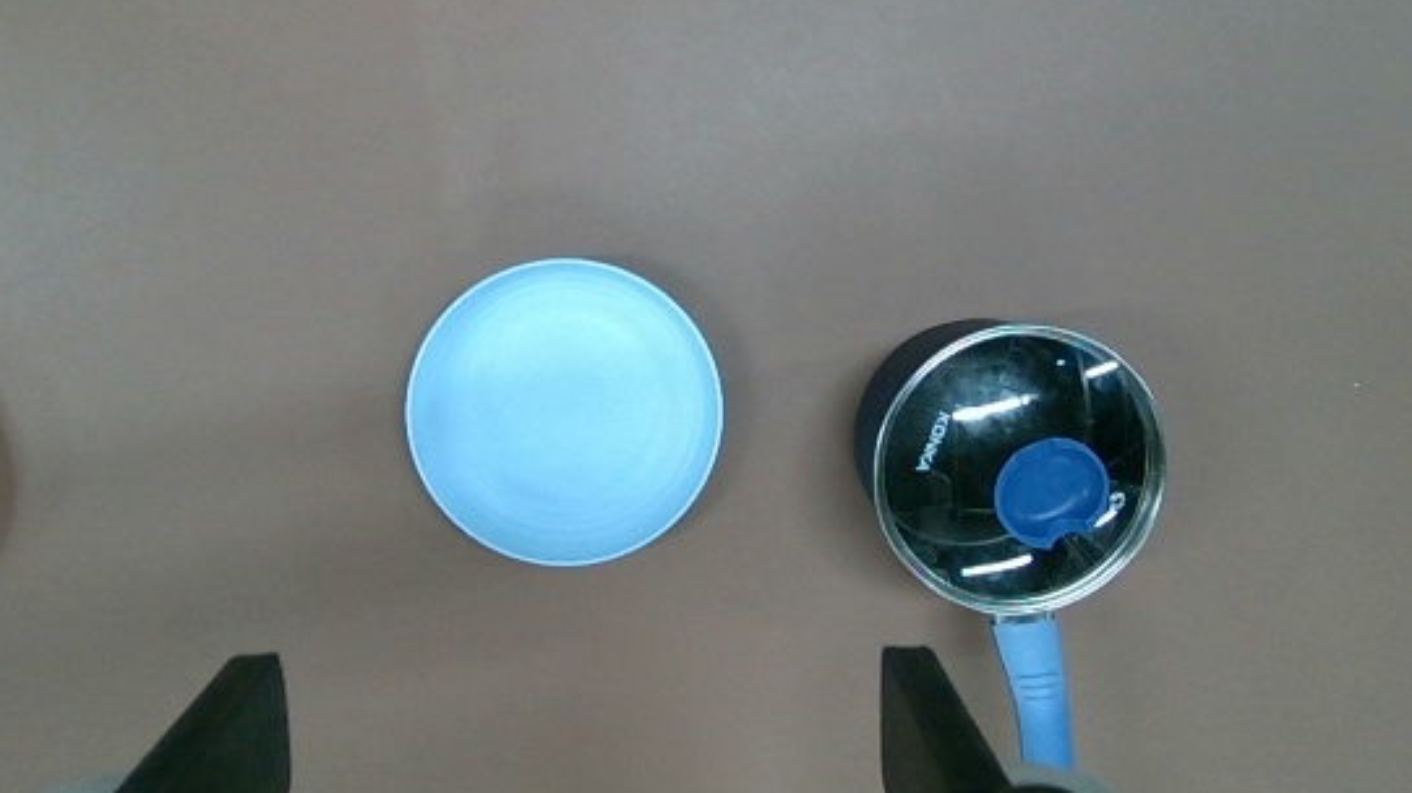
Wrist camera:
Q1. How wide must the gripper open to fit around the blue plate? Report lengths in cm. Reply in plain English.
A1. About 20.2 cm, judging by the image.

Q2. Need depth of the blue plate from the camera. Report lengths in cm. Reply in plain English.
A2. Looks like 65.5 cm.

